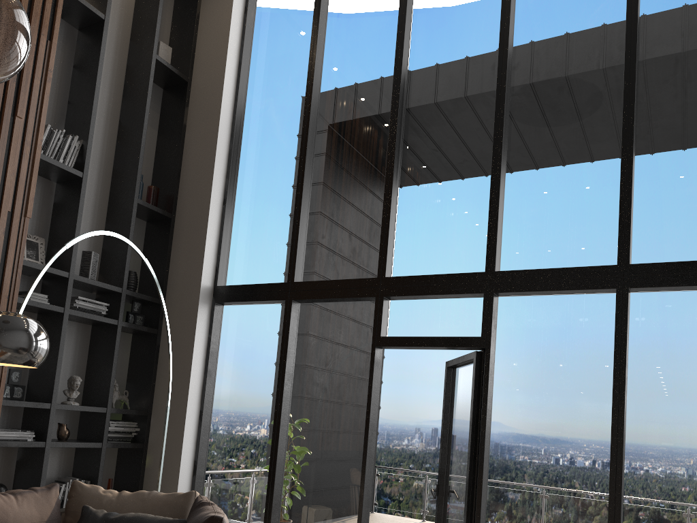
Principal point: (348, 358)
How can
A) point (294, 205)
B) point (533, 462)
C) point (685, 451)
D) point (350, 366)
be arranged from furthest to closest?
point (294, 205) → point (350, 366) → point (533, 462) → point (685, 451)

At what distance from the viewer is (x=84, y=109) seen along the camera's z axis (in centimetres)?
485

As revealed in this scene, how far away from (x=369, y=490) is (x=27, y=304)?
288cm

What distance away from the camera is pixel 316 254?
5084mm

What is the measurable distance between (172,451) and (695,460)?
3.98 metres

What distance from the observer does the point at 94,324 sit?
5144mm

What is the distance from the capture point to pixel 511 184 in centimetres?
432

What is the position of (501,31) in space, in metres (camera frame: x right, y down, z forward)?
(1.13, -2.41, 4.40)

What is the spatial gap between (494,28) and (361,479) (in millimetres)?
3581

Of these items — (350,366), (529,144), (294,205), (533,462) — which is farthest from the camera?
(294,205)

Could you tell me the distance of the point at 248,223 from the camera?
18.1ft

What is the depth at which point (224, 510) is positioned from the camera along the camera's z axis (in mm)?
5184

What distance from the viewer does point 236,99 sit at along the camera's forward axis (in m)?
5.65

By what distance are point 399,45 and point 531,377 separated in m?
2.90

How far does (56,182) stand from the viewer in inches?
193

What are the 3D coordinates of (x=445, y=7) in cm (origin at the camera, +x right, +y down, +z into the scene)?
(78, -282, 479)

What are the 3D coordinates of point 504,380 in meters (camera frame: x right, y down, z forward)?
(1.09, 0.15, 4.15)

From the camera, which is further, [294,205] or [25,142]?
[294,205]

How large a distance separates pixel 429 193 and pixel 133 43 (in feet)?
10.4

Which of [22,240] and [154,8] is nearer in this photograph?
[22,240]

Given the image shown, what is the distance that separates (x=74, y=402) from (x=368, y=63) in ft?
12.3

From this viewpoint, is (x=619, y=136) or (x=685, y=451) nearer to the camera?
(x=685, y=451)

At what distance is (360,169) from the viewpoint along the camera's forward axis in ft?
16.3
